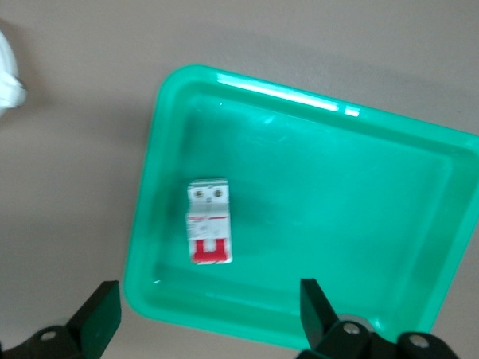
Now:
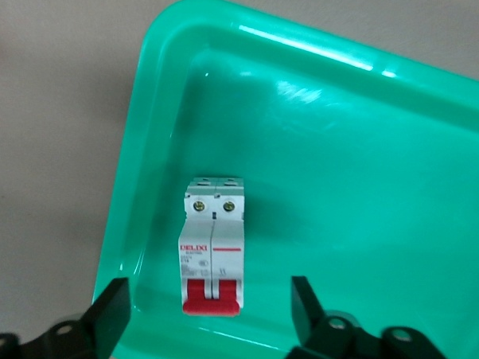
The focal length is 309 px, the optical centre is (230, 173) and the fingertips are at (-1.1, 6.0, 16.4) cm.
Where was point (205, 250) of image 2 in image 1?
[204, 219]
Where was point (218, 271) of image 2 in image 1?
[213, 233]
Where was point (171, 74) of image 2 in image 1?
[177, 112]
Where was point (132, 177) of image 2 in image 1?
[152, 180]
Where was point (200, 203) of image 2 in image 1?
[199, 192]
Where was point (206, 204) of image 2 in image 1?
[203, 192]
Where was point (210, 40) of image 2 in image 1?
[201, 89]
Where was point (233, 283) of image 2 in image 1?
[224, 240]
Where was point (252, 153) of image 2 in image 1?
[232, 160]
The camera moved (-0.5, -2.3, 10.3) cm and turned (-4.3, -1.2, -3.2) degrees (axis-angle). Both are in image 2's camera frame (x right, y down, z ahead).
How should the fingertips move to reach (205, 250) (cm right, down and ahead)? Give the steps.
Same point in image 1: (204, 219)
Lens distortion: small
Without the rotation = (204, 219) rotated by (4.3, 1.2, 3.2) degrees = (209, 194)
Shift in y = 194 - 250 = -56 px
Pixels from centre = 194 - 173 = 21 px
Depth = (focal length * move down - pixels from centre * move ahead) / shift = (309 * (-2.3) - 21 * 10.3) / (-56) = (-710.7 - 216.3) / (-56) = -927 / (-56) = 16.6 cm
Right of the camera = (x - centre x) * depth / focal length = (205 - 230) * 16.6 / 309 = -1.3 cm
Down from the camera = (y - centre y) * depth / focal length = (250 - 173) * 16.6 / 309 = 4.1 cm
Offset = (right, down, depth) - fingertips = (-1.3, 4.1, 16.6) - (-1.1, 6.0, 16.4) = (-0.2, -1.9, 0.2) cm
If I closed now, would that point be between the fingertips? maybe
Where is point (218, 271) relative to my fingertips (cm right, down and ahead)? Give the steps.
Same point in image 1: (213, 233)
Lens distortion: small
Without the rotation = (213, 233) rotated by (4.3, 1.2, 3.2) degrees = (217, 208)
Shift in y = 208 - 271 = -63 px
Pixels from centre = 208 - 173 = 35 px
Depth = (focal length * move down - pixels from centre * move ahead) / shift = (309 * (-2.3) - 35 * 10.3) / (-63) = (-710.7 - 360.5) / (-63) = -1071.2 / (-63) = 17.0 cm
Right of the camera = (x - centre x) * depth / focal length = (218 - 230) * 17.0 / 309 = -0.7 cm
Down from the camera = (y - centre y) * depth / focal length = (271 - 173) * 17.0 / 309 = 5.4 cm
Offset = (right, down, depth) - fingertips = (-0.7, 5.4, 17.0) - (-1.1, 6.0, 16.4) = (0.4, -0.6, 0.6) cm
If I closed now, would that point be between the fingertips? maybe
